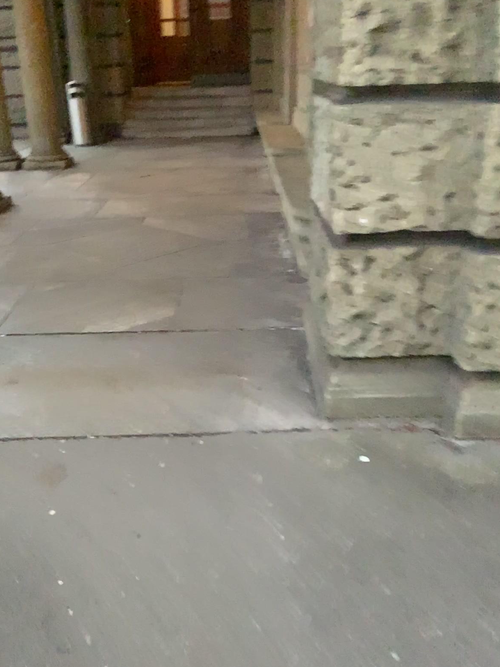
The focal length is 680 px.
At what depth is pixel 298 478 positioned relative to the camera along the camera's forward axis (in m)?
2.46

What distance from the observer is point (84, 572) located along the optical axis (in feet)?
6.66

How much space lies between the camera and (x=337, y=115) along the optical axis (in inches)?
93.8

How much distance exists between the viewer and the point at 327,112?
2.43 metres

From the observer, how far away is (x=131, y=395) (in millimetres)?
3037

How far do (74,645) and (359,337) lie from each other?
5.00 feet

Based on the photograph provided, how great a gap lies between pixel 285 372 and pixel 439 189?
1.17 metres

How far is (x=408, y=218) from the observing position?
8.24ft

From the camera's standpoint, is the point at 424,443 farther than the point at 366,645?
Yes

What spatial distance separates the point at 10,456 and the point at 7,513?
366 mm

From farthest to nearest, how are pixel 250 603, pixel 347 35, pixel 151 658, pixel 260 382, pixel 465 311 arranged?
pixel 260 382
pixel 465 311
pixel 347 35
pixel 250 603
pixel 151 658

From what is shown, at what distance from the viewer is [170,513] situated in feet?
7.48

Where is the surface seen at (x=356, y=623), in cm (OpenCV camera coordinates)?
(29, 78, 185)

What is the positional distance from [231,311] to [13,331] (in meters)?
1.22

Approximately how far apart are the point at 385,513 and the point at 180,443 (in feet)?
2.79

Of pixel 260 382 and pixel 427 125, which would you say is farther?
pixel 260 382

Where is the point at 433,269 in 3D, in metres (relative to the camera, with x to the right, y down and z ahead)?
(0.69, -0.24, 2.58)

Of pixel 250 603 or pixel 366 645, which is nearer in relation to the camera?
pixel 366 645

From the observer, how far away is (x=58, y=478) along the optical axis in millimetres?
2468

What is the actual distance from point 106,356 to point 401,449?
1.56 meters

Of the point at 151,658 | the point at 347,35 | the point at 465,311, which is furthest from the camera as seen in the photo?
the point at 465,311

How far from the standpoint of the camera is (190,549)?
2.12 meters

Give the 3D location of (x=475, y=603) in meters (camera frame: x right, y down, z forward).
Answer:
(0.62, 0.75, 1.90)
